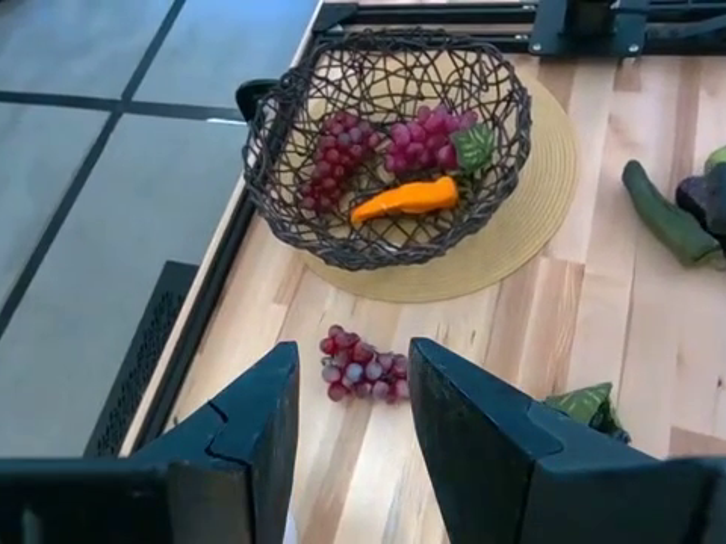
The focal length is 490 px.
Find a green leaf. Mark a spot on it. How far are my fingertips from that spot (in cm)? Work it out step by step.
Where the fingertips would meet: pixel (351, 362), depth ~ 11.0 cm
Green leaf: pixel (474, 142), depth ~ 55.4 cm
Forward = object depth - fingertip depth = 55.4 - 11.0 = 44.4 cm
Right of the fingertips ~ 18.1 cm
Down from the fingertips ~ -17.1 cm
Distance = sqrt(forward**2 + right**2 + down**2) = sqrt(44.4**2 + 18.1**2 + (-17.1)**2) = 50.9 cm
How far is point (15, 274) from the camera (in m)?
1.920
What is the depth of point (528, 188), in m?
0.566
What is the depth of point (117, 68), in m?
2.303
